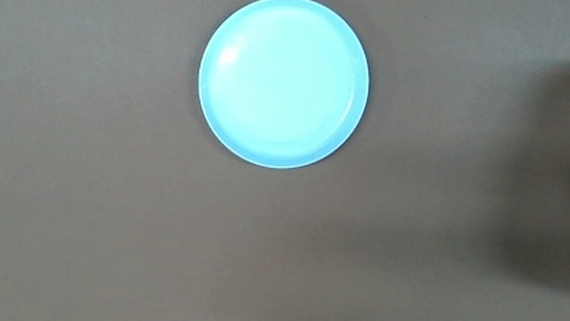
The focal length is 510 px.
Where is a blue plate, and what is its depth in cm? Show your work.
Position in the image: (285, 79)
Edge pixels: (198, 82), (368, 82)
Size in pixels = 368 - 198 = 170 px
Actual size ~ 18.6 cm
Depth = focal length * actual size / size in pixels = 510 * 18.6 / 170 = 55.8 cm
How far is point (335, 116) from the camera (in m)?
0.572
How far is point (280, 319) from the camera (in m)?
0.629
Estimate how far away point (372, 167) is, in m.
0.586
